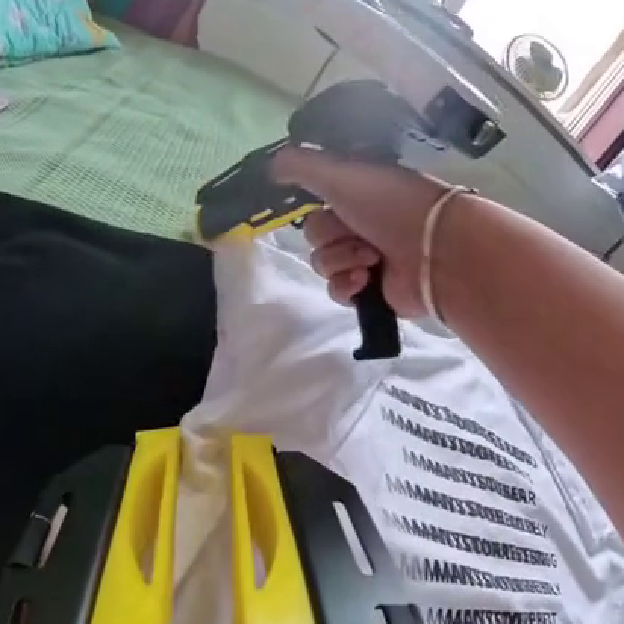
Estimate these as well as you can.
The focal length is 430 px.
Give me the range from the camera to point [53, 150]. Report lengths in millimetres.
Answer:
352
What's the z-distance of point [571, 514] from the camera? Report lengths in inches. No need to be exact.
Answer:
15
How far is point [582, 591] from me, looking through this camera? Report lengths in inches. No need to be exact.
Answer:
12
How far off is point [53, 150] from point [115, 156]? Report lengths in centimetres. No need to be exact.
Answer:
6
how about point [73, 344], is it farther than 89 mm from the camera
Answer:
Yes.
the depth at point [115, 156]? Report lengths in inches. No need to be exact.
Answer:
16
